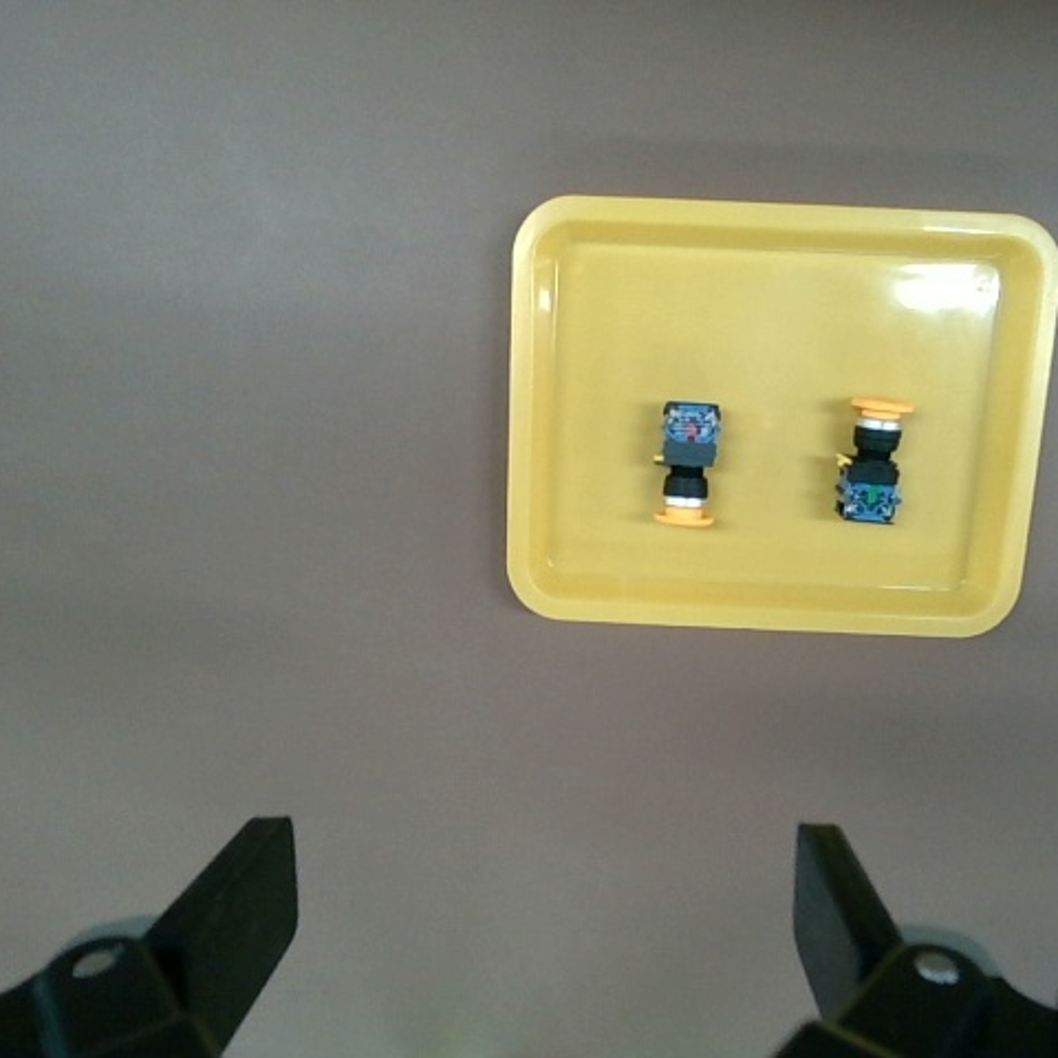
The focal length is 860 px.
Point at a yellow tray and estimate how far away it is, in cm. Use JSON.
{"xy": [781, 219], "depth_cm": 51.8}
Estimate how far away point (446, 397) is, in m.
0.561
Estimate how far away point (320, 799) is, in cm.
61.5
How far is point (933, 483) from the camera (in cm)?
56.5
